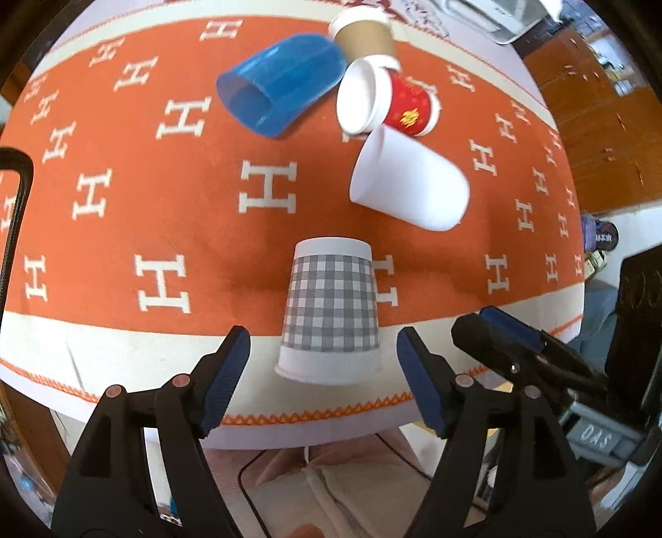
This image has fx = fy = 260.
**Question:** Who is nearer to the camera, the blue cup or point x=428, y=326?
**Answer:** the blue cup

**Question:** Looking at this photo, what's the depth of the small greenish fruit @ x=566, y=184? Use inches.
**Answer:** not visible

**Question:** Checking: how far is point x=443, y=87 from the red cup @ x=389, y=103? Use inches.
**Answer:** around 7.7 inches

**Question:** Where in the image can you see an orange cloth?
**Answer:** x=165, y=206

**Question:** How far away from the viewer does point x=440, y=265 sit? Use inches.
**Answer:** around 9.5 inches

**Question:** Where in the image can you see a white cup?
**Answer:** x=409, y=182

